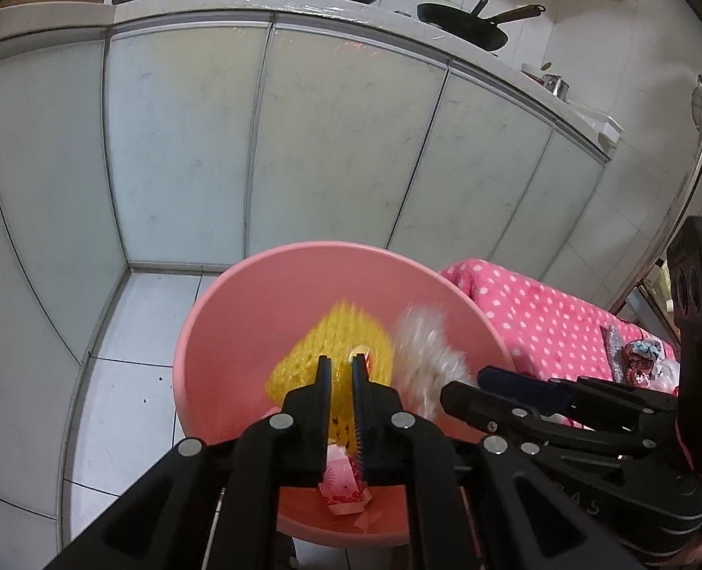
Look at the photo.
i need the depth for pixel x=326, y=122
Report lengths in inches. 22.9 inches
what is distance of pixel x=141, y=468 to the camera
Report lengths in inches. 15.8 inches
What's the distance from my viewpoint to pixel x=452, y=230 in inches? 33.6 inches
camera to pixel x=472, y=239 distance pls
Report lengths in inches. 35.0 inches
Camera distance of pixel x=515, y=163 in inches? 28.1 inches
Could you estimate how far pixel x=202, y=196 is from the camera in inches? 25.1 inches
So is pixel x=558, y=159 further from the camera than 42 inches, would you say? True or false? False
